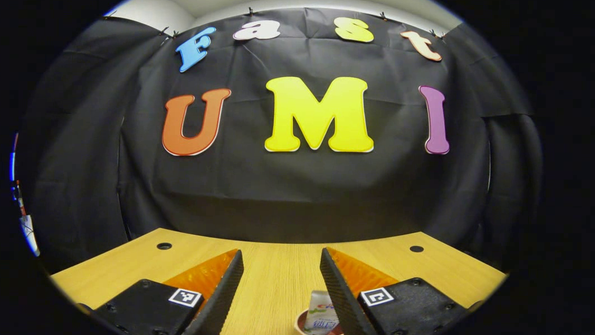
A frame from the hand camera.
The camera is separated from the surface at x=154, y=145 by 0.492 m.
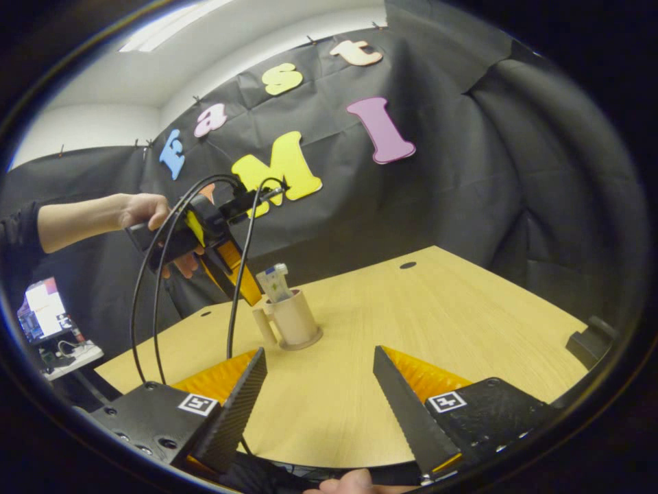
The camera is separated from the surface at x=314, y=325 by 0.380 m.
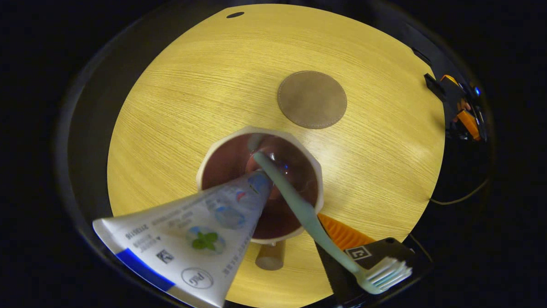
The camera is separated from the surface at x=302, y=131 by 0.206 m.
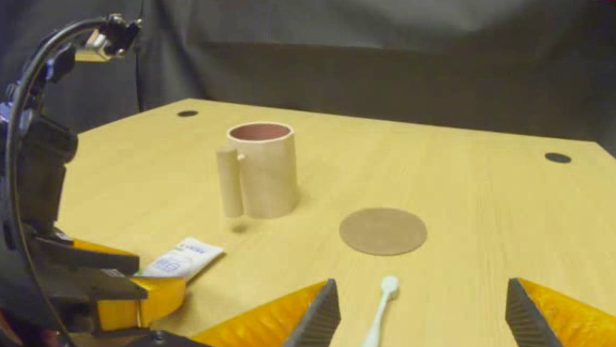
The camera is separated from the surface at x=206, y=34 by 0.885 m.
